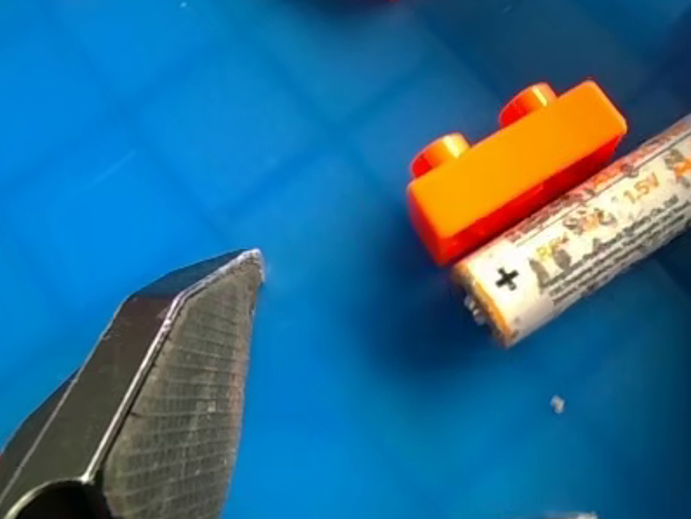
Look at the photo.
Less than 5 centimetres between the lens and the surface at column 688, row 255? Reply YES or NO.
Answer:
NO
Is the surface at column 190, row 411 nearer than 3 centimetres to the camera or not? Reply YES or NO.
Answer:
NO
Would you say the surface at column 436, row 162 sits under 24 centimetres away from the camera? Reply YES or NO.
Answer:
YES
quick q: the surface at column 625, row 230 under 4 centimetres from the cam? Reply YES or NO.
Answer:
NO
What is the distance between the camera and the surface at column 516, row 46? I need it in cm. Digits only.
Answer:
11.6
Give the depth of the surface at column 67, row 359 relative to the camera. I need it in cm. Digits only.
Answer:
10.8
